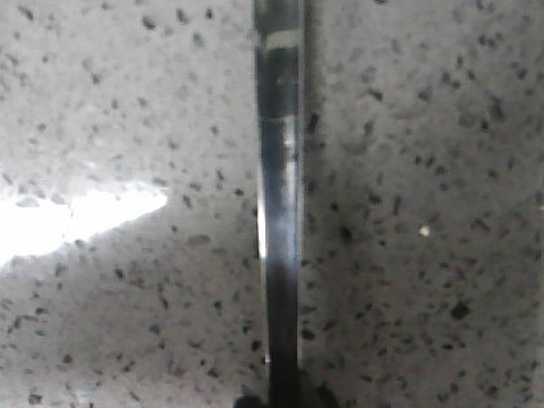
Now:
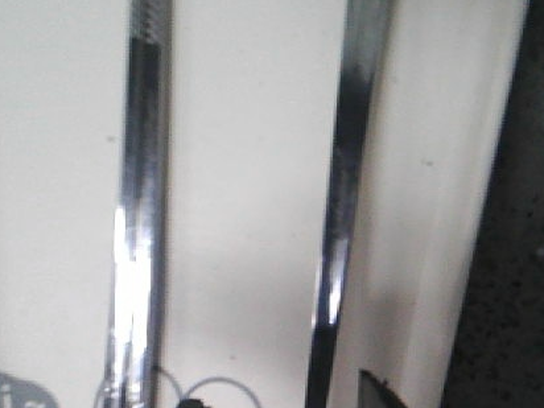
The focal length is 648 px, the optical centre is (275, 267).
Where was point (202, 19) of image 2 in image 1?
out of view
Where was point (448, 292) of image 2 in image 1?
out of view
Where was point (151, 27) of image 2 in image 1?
out of view
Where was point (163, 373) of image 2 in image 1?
out of view
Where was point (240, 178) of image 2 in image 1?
out of view
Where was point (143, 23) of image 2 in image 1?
out of view
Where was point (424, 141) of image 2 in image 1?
out of view
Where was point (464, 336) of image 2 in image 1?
out of view
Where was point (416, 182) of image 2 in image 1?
out of view
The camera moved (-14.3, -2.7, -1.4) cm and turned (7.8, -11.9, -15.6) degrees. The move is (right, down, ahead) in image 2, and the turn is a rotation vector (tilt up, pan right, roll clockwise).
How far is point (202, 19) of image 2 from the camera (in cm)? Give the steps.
Same point in image 1: out of view, so can't triangulate
Depth: about 15.1 cm
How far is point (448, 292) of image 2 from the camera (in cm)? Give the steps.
Same point in image 1: out of view, so can't triangulate
Depth: about 15.0 cm
